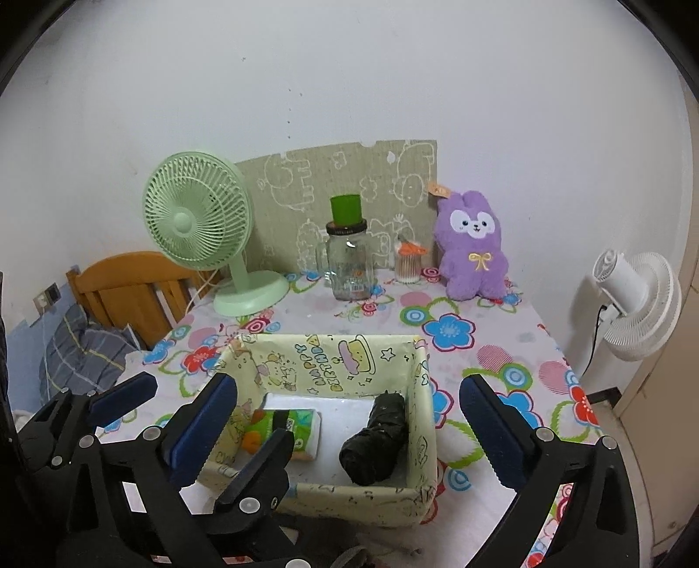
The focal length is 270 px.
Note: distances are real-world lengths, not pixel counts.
| line length the spot at (489, 235) to the spot at (235, 154) | 55.5 centimetres |
| the spot at (399, 247) z-depth | 51.0 centimetres |
| the spot at (489, 235) or the spot at (387, 437) nearer camera | The spot at (387, 437) |
| distance from camera to the spot at (235, 154) | 50.4 centimetres |
| distance camera to the spot at (214, 406) | 8.6 centimetres |
| camera range to the spot at (399, 244) | 51.7 centimetres |
| d(the spot at (289, 375), the spot at (399, 247)) | 33.6 centimetres |
| the spot at (289, 375) camera distance | 27.9 centimetres |
